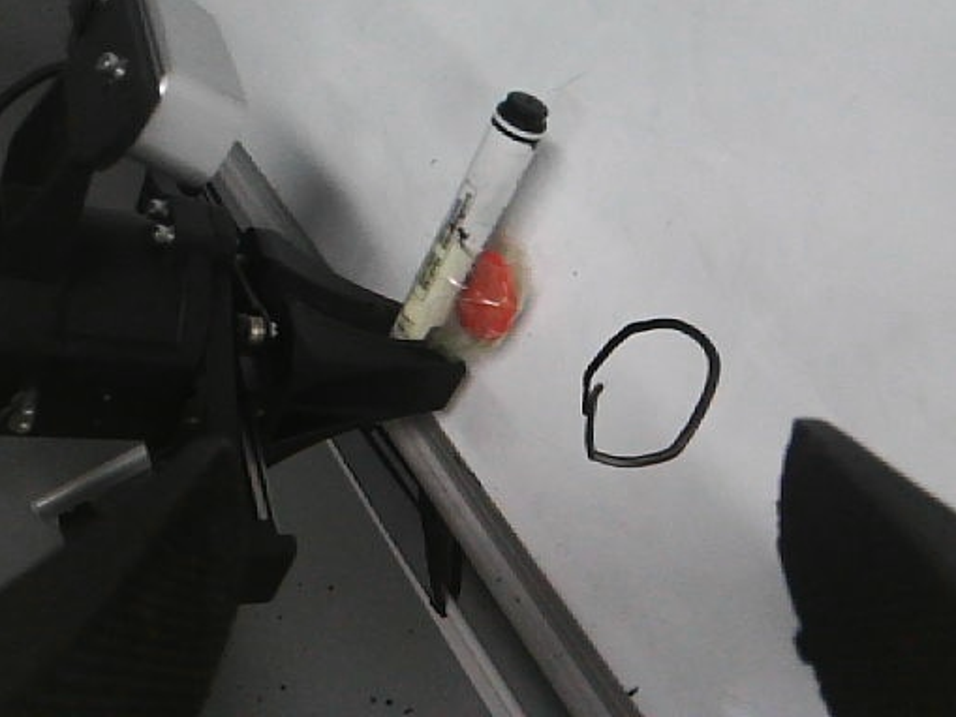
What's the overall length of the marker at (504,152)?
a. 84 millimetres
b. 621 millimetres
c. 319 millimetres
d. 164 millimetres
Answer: a
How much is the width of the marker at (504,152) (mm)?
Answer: 14 millimetres
